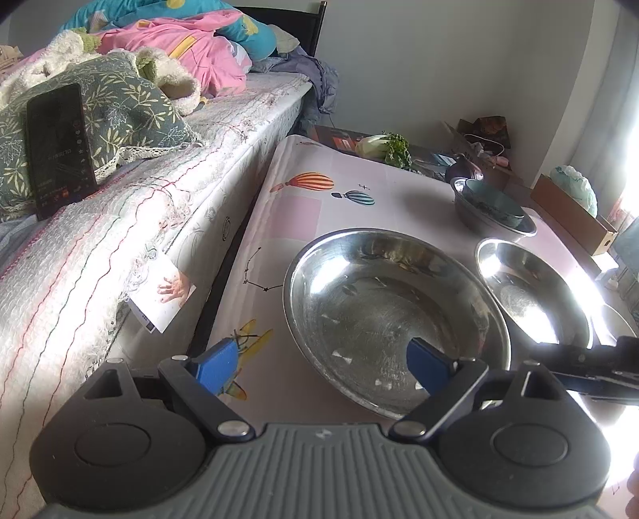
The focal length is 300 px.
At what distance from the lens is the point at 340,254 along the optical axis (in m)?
0.268

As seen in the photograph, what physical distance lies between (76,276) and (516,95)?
7.132 feet

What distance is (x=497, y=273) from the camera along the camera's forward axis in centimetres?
33.7

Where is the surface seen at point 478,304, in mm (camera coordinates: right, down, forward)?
(148, 29, 253)

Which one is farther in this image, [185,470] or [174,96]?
[174,96]

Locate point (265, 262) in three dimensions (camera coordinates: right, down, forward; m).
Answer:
(-0.054, -0.010, 0.285)

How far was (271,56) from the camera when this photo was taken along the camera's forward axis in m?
1.192

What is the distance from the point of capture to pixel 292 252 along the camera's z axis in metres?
0.296

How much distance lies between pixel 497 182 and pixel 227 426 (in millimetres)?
1876

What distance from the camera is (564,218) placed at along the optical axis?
84.6 cm

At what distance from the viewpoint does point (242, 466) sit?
4.7cm

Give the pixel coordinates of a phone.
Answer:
[59, 144]

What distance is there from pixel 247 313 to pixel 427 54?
192.3 centimetres

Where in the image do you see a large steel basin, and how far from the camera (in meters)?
[396, 310], 0.261 meters

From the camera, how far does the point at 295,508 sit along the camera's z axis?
0.126ft

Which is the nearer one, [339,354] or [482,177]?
[339,354]

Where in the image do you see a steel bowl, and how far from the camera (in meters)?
[491,207], 0.378 meters

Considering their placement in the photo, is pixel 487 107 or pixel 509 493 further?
pixel 487 107

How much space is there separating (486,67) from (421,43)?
0.462 meters

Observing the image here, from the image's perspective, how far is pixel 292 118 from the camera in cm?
120.0

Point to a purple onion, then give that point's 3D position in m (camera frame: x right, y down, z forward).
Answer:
[463, 168], at (0.346, -0.254, 0.634)

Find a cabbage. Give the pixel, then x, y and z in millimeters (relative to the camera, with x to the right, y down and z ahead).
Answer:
(383, 145), at (139, -283, 612)
